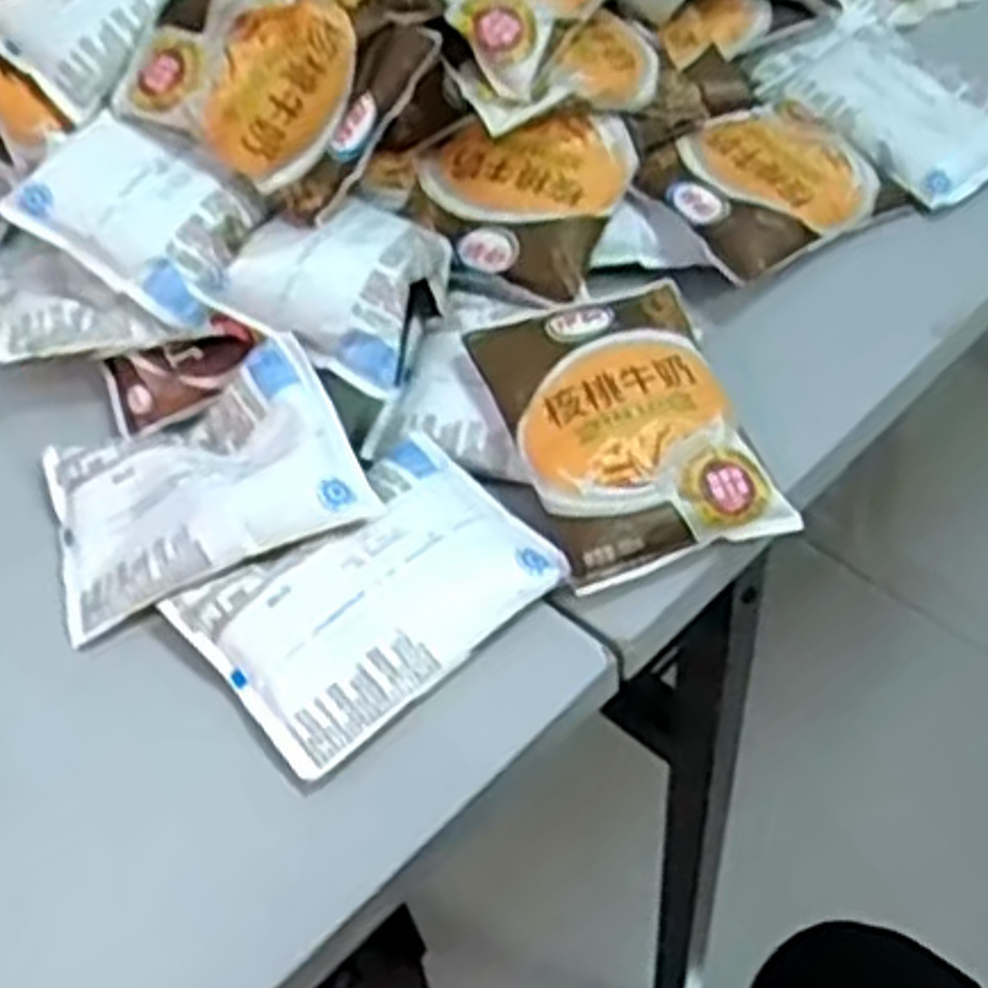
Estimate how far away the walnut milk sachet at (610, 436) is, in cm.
52.3
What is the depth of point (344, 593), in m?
0.478
